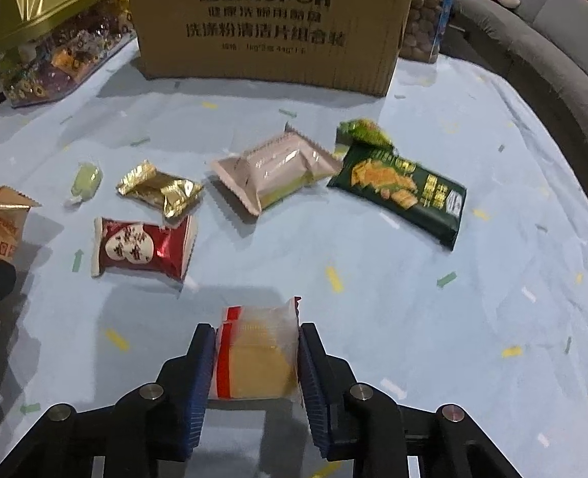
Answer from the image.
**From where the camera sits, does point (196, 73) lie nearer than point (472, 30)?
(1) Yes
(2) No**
1

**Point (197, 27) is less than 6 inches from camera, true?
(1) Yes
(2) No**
2

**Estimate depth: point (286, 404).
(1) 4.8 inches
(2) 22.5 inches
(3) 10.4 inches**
1

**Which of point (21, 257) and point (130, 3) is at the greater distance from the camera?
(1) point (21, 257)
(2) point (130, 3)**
2

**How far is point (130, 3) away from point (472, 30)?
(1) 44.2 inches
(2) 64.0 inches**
2

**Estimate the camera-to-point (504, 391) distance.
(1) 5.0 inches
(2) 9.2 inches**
1

